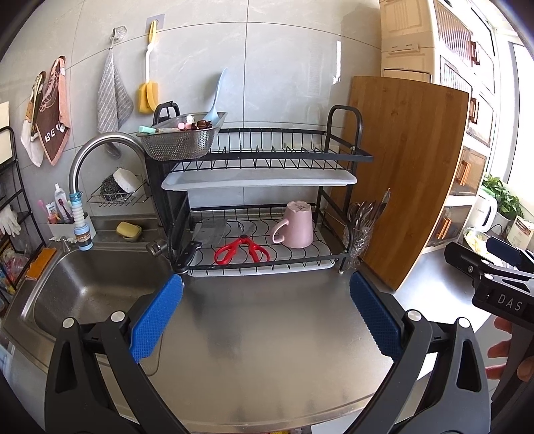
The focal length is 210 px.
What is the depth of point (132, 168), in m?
0.520
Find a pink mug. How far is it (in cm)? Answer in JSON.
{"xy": [295, 229], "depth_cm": 50.5}
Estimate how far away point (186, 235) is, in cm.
55.5
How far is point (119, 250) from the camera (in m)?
0.552
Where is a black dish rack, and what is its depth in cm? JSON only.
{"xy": [230, 144], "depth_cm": 54.9}
